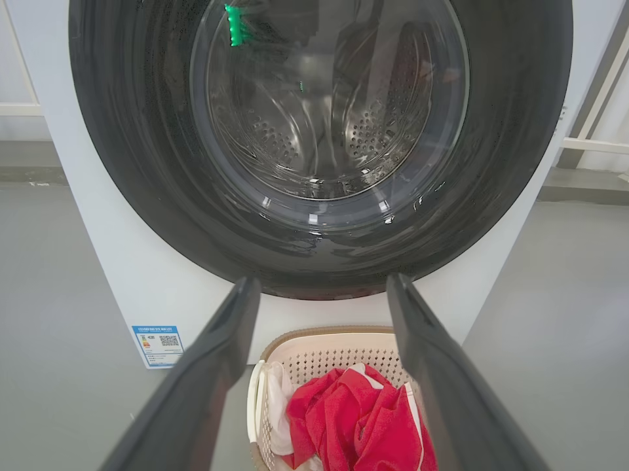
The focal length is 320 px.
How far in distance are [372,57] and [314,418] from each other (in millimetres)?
505

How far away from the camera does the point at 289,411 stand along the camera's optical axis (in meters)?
0.499

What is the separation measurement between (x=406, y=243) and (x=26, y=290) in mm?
816

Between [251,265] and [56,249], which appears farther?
[56,249]

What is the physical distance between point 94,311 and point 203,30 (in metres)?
0.627

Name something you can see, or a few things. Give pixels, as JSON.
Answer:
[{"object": "steel perforated drum", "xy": [322, 131]}]

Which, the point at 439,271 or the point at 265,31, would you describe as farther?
the point at 439,271

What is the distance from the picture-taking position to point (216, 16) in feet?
1.082

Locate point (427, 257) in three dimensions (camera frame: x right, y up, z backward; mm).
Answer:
(161, -31, -452)

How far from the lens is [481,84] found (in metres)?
0.365

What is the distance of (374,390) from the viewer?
1.534 feet

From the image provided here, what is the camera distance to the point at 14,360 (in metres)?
0.579

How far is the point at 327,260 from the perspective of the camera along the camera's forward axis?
46.4 centimetres

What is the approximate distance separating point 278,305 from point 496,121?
43.3cm

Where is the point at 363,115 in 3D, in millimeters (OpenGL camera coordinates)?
(62, 154, -415)

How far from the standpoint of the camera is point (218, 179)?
0.416 m

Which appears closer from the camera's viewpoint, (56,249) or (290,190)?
(290,190)

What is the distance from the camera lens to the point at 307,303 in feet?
1.837
